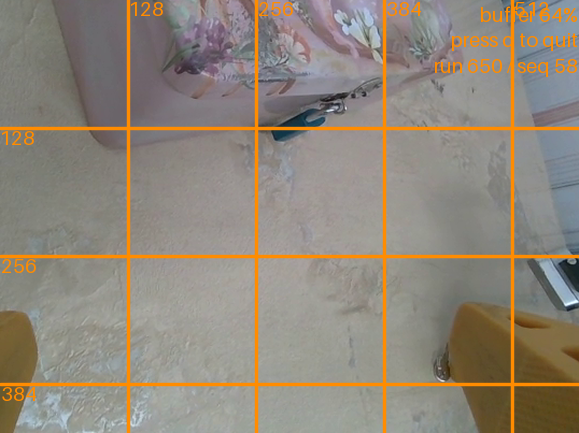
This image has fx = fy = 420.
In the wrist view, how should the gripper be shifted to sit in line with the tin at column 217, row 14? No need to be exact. left: 7 mm, then up: 57 mm
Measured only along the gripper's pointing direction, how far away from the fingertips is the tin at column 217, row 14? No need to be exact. 88 mm
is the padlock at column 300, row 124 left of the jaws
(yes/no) no
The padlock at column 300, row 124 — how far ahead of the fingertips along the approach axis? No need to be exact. 165 mm
